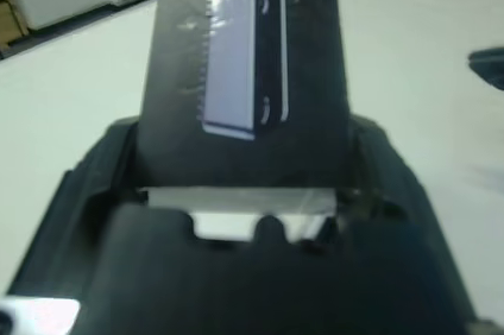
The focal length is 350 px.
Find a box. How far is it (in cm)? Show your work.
Location: (245, 107)
Opposite edges: (153, 37), (340, 39)
Size in pixels = sqrt((340 - 153)^2 + (39 - 37)^2) = 187 px
True size: about 5.6 cm
Depth = focal length * true size / size in pixels = 350 * 5.6 / 187 = 10.5 cm
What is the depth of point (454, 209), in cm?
27.8
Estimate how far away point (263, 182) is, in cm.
8.9
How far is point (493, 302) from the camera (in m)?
0.22
